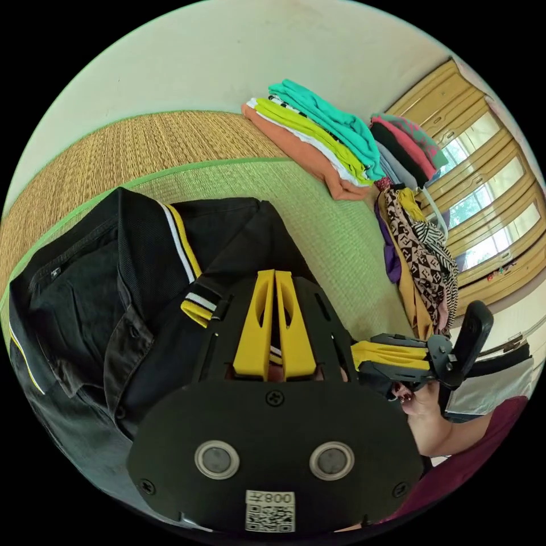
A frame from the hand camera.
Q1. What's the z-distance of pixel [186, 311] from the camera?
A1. 4.9 in

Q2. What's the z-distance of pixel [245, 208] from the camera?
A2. 7.5 in

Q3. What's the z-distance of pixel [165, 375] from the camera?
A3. 3.8 in

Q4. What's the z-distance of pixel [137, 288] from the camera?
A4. 4.3 in

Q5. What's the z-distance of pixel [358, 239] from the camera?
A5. 12.5 in

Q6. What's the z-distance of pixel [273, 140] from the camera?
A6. 12.2 in

